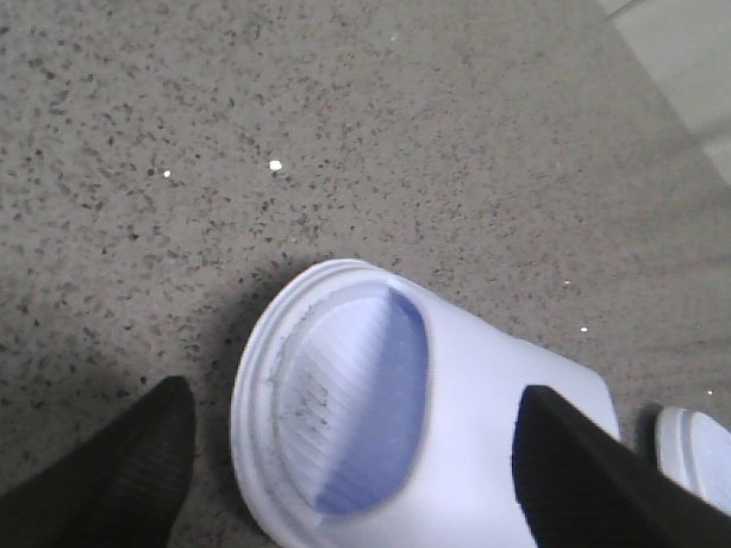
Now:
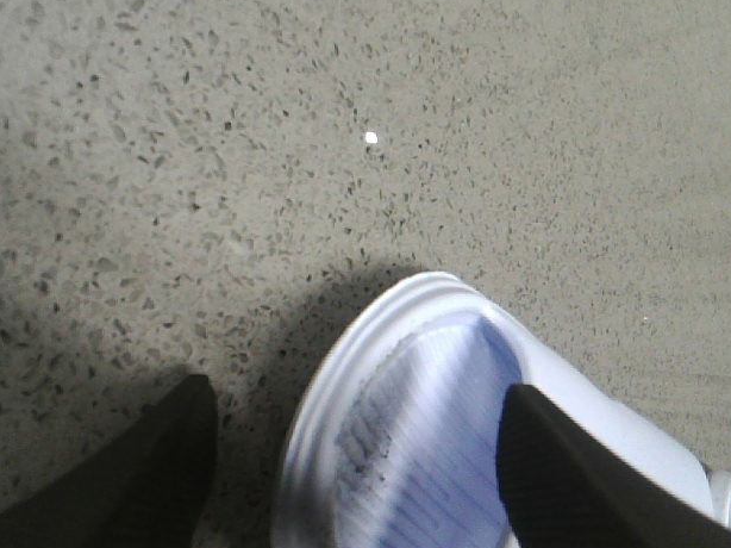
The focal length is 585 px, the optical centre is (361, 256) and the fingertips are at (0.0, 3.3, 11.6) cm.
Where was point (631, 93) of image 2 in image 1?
[512, 97]
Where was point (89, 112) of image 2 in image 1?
[39, 177]
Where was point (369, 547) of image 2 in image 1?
[323, 476]
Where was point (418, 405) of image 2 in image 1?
[348, 364]
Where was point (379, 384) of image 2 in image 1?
[304, 346]
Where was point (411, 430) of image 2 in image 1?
[345, 384]
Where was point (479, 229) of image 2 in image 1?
[388, 225]
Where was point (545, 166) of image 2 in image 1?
[441, 167]
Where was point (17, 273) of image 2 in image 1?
[3, 300]
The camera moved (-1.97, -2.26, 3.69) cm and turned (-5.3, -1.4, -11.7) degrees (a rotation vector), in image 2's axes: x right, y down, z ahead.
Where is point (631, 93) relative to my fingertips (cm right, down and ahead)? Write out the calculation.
Same point in image 1: (512, 97)
Lens distortion: small
Corrected for the turn = (512, 97) rotated by (5.3, 1.4, 11.7) degrees = (568, 73)
Disparity in x = 568 - 631 = -63 px
Pixels from centre = 568 - 361 = 207 px
Depth = (focal length · move right - pixels from centre · move ahead) / disparity = (585 · (-1.97) - 207 · 3.69) / (-63) = (-1152.45 - 763.83) / (-63) = -1916.28 / (-63) = 30.4 cm
Right of the camera ≈ 13.8 cm
Down from the camera ≈ -8.3 cm
Offset = (right, down, depth) - fingertips = (13.8, -8.3, 30.4) - (0.0, 3.3, 11.6) = (13.8, -11.6, 18.8) cm
Would closing now pinch that exact spot? no
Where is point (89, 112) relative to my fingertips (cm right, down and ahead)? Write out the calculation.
Same point in image 1: (39, 177)
Lens distortion: small
Corrected for the turn = (39, 177) rotated by (5.3, 1.4, 11.7) degrees = (79, 59)
Disparity in y = 59 - 112 = -53 px
Pixels from centre = 59 - 256 = -197 px
Depth = (focal length · move down - pixels from centre · move ahead) / disparity = (585 · (-2.26) - (-197) · 3.69) / (-53) = (-1322.1 - (-726.93)) / (-53) = -595.17 / (-53) = 11.2 cm
Right of the camera = (x - centre x) · depth / focal length = (89 - 361) · 11.2 / 585 = -5.2 cm
Down from the camera = (y - centre y) · depth / focal length = (112 - 256) · 11.2 / 585 = -2.8 cm
Offset = (right, down, depth) - fingertips = (-5.2, -2.8, 11.2) - (0.0, 3.3, 11.6) = (-5.2, -6.1, -0.4) cm
Would closing now pinch that exact spot? no
